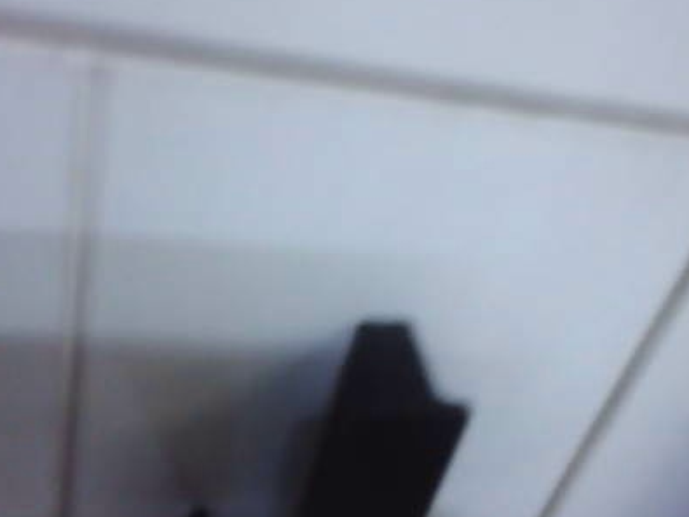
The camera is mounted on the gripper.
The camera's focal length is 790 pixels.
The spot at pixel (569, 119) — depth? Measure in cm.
I'd say 8.1 cm.
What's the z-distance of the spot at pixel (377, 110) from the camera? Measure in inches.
Roughly 2.7 in from the viewpoint.
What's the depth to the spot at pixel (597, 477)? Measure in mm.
That's 107 mm.
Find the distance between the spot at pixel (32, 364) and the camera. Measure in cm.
Maybe 7.9 cm.
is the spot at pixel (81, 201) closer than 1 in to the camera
no
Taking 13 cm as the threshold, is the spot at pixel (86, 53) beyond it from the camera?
no
